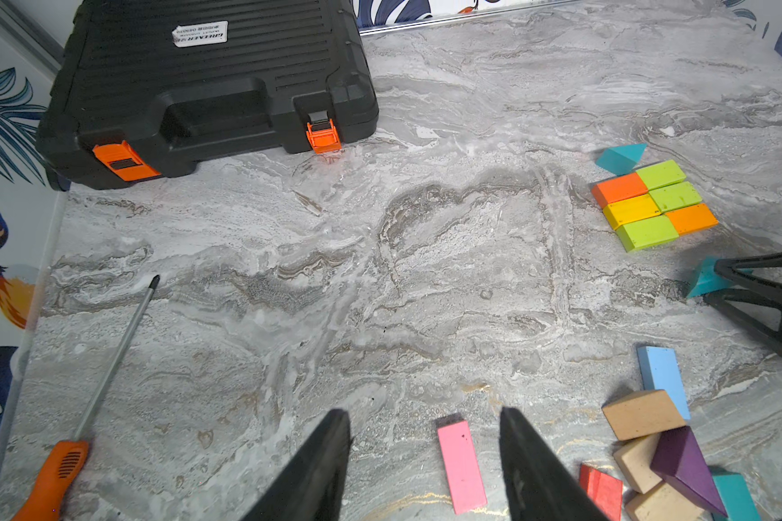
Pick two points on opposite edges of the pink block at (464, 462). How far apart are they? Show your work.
Real span ≈ 2.9 cm
Edge pixels: (445, 467), (477, 459)
Apparent span = sqrt((477 - 445)^2 + (467 - 459)^2) = 33 px
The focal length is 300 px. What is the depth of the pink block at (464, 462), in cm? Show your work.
Depth = focal length * real span / apparent span = 300 * 2.9 / 33 = 26.4 cm
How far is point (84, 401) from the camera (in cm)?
28.9
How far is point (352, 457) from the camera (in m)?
0.276
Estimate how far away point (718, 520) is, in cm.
25.7
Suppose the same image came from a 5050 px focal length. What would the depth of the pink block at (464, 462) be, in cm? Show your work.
Depth = focal length * real span / apparent span = 5050 * 2.9 / 33 = 443.8 cm
